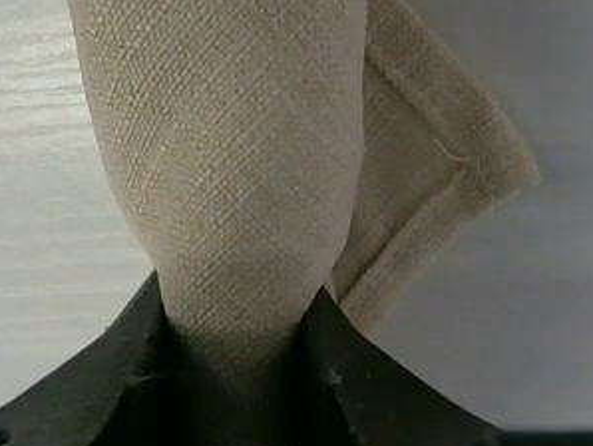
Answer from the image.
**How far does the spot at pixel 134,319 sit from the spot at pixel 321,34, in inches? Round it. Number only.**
2

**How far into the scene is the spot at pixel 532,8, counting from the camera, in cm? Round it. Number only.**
14

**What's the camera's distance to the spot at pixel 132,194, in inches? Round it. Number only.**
5

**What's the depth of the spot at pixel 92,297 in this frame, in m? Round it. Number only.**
0.16

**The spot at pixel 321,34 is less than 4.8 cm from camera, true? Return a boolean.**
False

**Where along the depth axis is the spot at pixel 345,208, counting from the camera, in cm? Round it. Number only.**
12

